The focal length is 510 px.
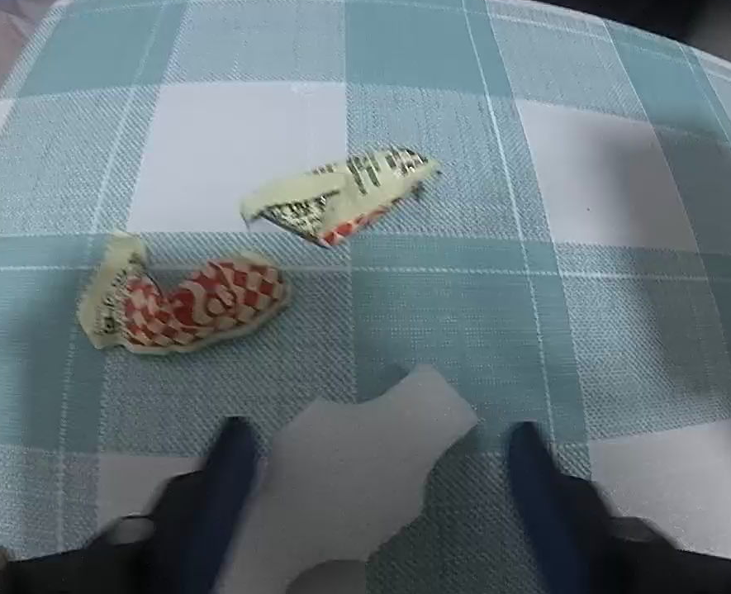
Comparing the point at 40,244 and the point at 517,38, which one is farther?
the point at 517,38

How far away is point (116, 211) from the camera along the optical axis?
15.4 cm

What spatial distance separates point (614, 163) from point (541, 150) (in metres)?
0.04

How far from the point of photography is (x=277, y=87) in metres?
0.18

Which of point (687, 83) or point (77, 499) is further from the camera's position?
point (687, 83)

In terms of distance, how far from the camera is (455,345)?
0.491 feet

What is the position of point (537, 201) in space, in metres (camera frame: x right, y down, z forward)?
(0.062, -0.035, 0.176)

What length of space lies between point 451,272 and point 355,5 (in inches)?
5.57

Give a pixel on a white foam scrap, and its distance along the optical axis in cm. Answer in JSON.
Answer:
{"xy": [354, 471], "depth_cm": 11.3}

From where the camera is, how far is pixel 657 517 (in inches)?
5.24

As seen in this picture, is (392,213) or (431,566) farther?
(392,213)

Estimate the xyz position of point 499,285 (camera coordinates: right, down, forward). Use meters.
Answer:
(0.043, -0.004, 0.160)

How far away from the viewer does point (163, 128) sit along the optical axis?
0.17m

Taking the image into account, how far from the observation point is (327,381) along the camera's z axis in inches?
5.55

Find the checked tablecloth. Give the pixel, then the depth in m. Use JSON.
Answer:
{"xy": [544, 116], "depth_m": 0.195}

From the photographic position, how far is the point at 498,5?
0.22m

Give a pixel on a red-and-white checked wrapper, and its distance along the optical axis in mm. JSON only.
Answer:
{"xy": [189, 301], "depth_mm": 123}

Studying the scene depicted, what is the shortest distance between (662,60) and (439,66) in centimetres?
14.3

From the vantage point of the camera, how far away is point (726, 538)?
0.429 feet

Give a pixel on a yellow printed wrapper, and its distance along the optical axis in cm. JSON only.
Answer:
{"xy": [346, 194], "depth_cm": 15.5}

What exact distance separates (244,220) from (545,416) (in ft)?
0.36
